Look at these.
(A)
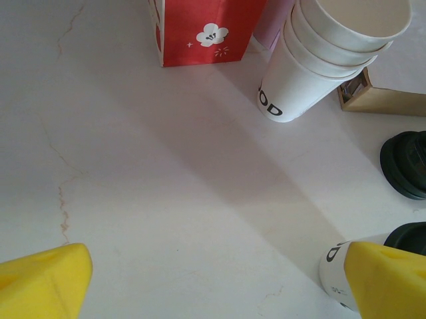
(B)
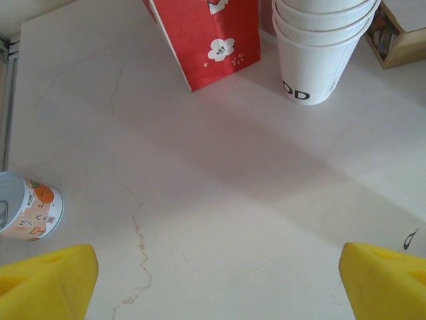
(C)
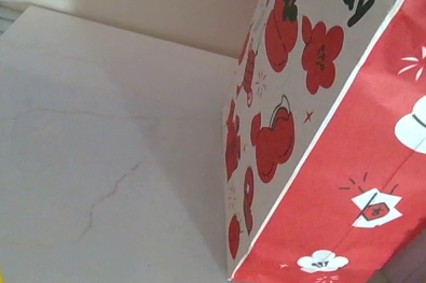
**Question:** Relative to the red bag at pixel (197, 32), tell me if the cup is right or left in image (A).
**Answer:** right

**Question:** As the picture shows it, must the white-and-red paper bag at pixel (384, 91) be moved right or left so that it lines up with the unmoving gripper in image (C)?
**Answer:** left

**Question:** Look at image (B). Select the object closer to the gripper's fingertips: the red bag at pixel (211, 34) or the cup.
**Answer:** the cup

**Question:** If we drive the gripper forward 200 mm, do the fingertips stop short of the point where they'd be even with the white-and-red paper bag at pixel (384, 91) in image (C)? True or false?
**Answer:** false

